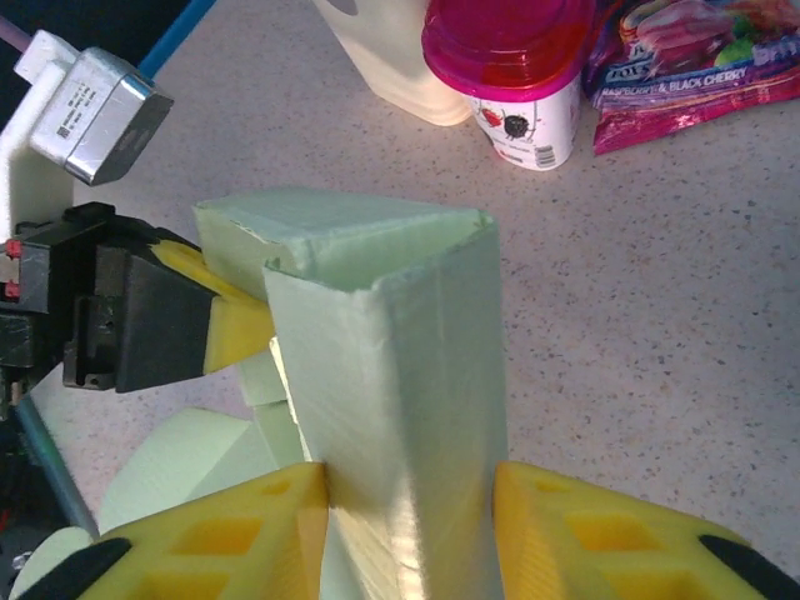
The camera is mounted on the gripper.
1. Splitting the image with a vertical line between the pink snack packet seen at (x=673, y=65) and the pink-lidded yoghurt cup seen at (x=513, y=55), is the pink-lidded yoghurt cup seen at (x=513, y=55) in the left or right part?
left
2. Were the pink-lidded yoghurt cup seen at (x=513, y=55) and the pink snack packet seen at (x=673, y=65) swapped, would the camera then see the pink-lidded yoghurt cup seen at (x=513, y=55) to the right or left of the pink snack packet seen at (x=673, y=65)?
right
